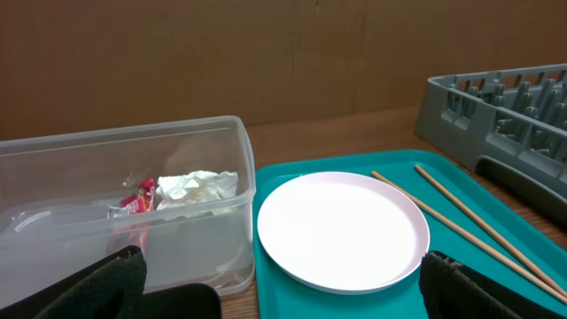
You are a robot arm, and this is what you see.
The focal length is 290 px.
the round white plate width (real) (cm): 18.3
more distant: the teal tray or the round white plate: round white plate
